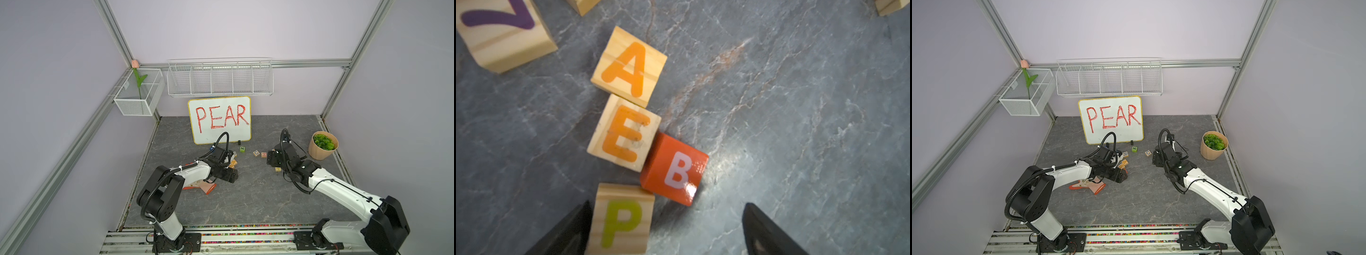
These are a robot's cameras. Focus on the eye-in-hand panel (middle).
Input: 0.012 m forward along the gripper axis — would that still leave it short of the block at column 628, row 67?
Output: Yep.
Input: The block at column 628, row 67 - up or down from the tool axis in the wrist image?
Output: up
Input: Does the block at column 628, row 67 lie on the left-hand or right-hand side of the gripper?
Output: left
